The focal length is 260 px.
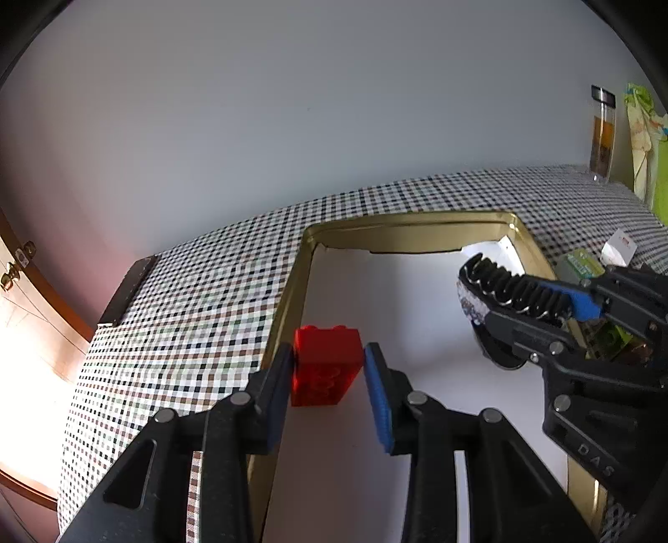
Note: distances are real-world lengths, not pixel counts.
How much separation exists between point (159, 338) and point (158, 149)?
0.956ft

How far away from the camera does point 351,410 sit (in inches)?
5.78

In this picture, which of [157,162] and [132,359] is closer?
[132,359]

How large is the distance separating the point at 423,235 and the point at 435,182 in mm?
180

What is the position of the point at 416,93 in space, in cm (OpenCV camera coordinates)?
(12.5, -27.0, 26.8)

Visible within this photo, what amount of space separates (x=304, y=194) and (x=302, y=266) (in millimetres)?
222

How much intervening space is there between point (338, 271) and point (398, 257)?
5.8cm

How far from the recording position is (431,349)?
16.2 centimetres

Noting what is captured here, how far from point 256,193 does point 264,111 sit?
133mm

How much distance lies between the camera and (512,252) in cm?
18.2

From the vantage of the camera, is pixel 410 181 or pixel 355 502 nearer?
pixel 355 502

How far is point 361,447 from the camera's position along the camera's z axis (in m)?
0.129

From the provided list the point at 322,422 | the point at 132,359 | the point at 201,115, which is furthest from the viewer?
the point at 201,115

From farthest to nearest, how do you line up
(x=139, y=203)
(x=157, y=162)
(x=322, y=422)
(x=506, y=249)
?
(x=139, y=203) → (x=157, y=162) → (x=506, y=249) → (x=322, y=422)

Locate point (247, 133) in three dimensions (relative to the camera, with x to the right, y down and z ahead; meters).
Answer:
(-0.113, -0.217, 0.306)

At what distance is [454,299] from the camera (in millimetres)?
185

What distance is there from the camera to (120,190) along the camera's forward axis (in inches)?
12.96

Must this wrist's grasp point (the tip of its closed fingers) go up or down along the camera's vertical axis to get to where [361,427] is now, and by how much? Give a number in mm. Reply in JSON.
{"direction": "down", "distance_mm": 52}

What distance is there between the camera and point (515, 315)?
0.311ft

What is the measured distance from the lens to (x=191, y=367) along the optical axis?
207mm

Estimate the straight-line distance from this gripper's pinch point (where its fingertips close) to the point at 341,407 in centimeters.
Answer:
4.8

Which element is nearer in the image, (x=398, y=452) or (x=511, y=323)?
(x=398, y=452)

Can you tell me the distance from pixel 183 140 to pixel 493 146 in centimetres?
49.9

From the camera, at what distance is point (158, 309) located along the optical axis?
284mm

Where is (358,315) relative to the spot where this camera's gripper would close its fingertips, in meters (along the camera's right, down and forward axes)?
(0.024, -0.012, 0.063)

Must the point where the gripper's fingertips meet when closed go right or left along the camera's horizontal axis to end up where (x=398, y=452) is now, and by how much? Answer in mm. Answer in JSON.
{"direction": "right", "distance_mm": 21}

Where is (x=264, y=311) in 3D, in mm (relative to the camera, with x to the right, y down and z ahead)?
(-58, 24, 234)
